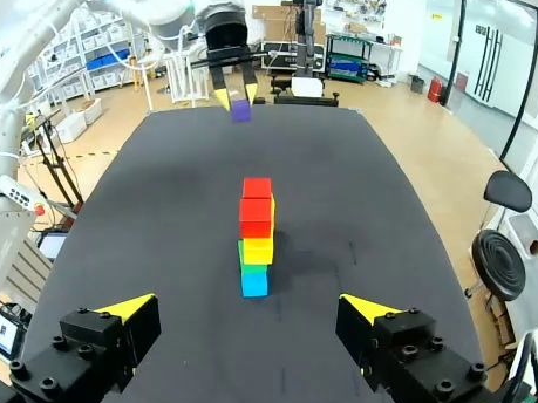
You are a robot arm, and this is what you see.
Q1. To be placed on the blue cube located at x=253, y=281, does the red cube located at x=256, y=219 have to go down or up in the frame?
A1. Down.

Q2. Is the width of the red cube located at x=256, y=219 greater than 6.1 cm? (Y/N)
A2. N.

